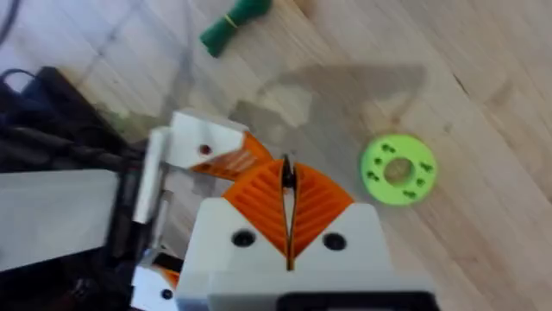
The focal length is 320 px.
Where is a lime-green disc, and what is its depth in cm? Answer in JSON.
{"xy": [393, 147], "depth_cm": 38.6}
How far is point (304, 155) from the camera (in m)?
0.42
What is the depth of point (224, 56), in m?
0.40
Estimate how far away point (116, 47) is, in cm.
41.0
